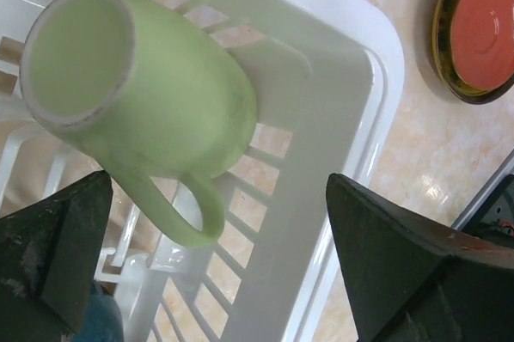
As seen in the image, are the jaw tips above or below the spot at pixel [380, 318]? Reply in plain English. In the image, the jaw tips are above the spot at pixel [380, 318].
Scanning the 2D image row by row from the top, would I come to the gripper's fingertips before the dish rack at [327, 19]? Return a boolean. False.
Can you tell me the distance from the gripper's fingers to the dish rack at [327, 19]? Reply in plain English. 76 mm from the fingertips.
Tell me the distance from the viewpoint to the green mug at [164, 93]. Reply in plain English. 142 mm.
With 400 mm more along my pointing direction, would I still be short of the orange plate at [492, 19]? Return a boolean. False
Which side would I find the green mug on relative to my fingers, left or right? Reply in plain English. The green mug? left.
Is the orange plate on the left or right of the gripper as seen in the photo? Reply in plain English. right
